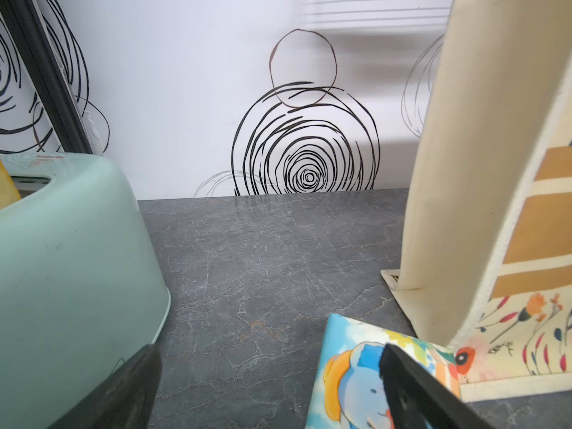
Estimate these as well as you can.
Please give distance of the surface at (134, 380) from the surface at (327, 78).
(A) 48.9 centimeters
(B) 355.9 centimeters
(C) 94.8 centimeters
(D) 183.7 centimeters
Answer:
(A) 48.9 centimeters
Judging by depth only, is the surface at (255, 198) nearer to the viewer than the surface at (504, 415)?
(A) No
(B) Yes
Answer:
(A) No
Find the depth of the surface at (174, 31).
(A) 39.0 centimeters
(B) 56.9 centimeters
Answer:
(A) 39.0 centimeters
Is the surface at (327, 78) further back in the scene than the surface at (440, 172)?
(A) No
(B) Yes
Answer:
(B) Yes
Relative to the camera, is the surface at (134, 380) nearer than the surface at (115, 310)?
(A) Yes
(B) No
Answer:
(A) Yes
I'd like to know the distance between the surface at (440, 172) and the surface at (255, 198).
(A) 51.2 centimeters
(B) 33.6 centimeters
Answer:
(B) 33.6 centimeters
